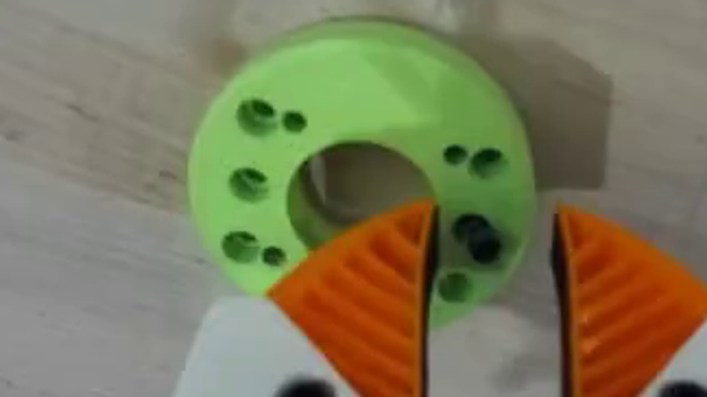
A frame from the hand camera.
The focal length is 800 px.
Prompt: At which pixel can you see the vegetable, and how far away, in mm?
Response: I don't see the vegetable anywhere in the frame.

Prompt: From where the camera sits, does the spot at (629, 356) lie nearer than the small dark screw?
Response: yes

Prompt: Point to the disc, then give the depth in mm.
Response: (258, 166), 205 mm

